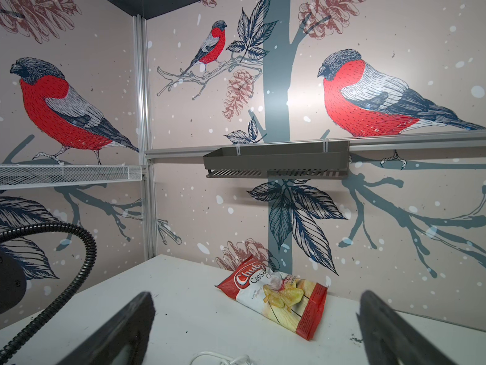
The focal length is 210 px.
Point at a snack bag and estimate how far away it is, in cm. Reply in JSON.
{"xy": [293, 305], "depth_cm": 52.8}
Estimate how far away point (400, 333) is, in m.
0.07
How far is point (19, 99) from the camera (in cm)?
57.3
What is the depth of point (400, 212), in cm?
56.0
